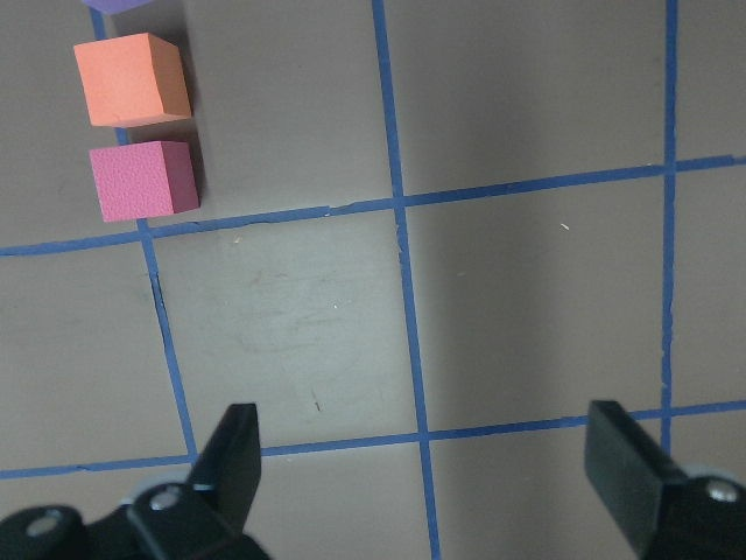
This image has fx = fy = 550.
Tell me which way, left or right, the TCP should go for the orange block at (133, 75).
Left.
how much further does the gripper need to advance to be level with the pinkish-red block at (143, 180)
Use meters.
0.295 meters.
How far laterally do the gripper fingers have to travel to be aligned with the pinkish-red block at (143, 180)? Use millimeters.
Left by 211 millimeters.
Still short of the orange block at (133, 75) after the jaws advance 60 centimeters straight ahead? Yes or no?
No.
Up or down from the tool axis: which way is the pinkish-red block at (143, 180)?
Up.
